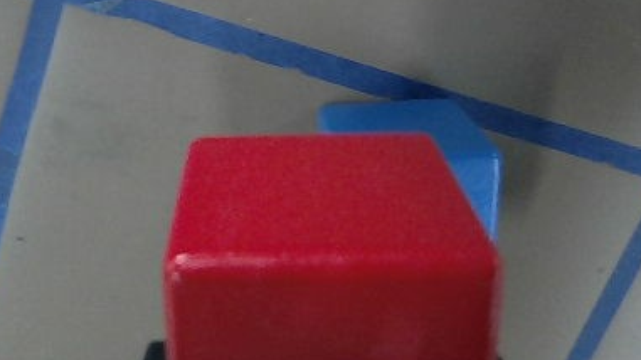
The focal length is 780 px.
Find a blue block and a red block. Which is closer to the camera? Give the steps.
Blue block: pixel (463, 142), depth ≈ 23.9 cm
Red block: pixel (332, 259), depth ≈ 11.9 cm
Comparison: 11.9 < 23.9
Closer to the camera: red block
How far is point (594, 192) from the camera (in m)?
0.293
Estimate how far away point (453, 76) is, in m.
0.275
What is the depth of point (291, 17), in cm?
26.5
